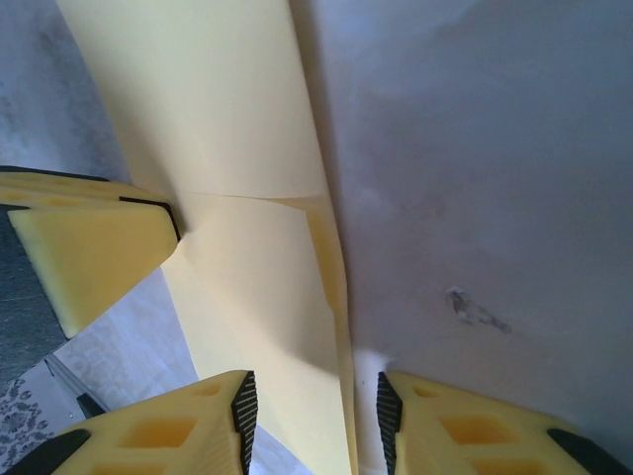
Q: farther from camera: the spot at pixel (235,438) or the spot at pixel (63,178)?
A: I'd go with the spot at pixel (63,178).
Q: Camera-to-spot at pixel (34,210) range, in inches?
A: It's about 3.7 in away.
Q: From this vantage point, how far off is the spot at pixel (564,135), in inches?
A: Close to 1.9 in.
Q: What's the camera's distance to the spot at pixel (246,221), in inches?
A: Estimated at 4.0 in.
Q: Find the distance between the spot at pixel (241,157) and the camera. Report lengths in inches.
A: 3.7 in from the camera.
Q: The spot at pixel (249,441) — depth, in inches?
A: Its depth is about 3.8 in.
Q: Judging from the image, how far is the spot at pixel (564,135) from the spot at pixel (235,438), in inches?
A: Just about 3.2 in.
